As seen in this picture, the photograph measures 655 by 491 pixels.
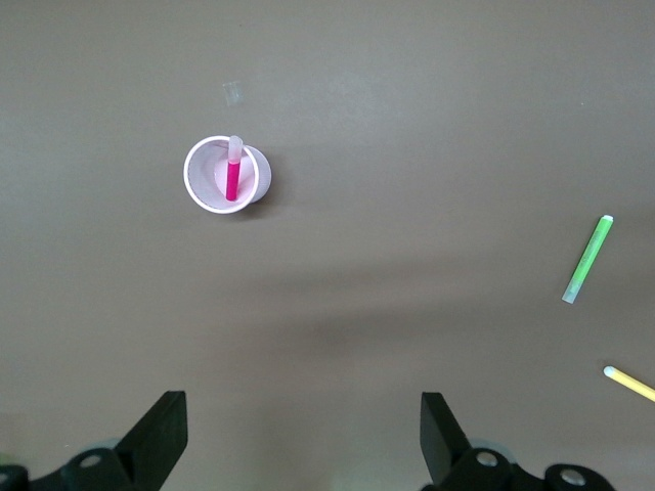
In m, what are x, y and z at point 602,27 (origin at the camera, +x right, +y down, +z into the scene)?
(0.345, -0.283, 0.500)

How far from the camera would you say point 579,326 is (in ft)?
1.882

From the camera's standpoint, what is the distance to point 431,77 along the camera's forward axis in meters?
0.521

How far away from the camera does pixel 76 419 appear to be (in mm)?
641

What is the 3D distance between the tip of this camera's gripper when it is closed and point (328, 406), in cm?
48.7

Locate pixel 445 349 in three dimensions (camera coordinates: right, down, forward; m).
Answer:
(0.171, 0.148, 0.589)

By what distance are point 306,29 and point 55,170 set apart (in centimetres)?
40.7

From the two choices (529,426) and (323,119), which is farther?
(529,426)

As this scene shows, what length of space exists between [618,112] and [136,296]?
0.722 metres

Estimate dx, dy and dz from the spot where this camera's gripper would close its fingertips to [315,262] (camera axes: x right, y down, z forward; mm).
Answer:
(-11, -44, 410)

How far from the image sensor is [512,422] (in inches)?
23.88

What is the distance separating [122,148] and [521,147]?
55.2 centimetres

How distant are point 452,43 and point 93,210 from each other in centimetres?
55.1

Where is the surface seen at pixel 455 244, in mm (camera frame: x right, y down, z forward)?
(177, -7, 560)

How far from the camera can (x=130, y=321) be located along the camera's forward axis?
60.4cm

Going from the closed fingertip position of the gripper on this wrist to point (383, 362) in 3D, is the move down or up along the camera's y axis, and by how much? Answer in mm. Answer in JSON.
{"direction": "down", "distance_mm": 108}

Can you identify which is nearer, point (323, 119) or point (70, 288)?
point (323, 119)

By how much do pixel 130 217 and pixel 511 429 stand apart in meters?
0.657

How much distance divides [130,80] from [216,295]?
1.055ft

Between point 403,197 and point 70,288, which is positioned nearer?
point 403,197

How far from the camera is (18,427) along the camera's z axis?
64.8cm

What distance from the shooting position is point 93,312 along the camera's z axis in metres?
0.605

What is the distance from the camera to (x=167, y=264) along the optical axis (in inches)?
23.04

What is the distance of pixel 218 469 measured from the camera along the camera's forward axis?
0.646 metres

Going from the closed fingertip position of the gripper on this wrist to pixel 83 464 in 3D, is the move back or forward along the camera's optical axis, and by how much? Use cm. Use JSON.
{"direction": "back", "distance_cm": 6.2}
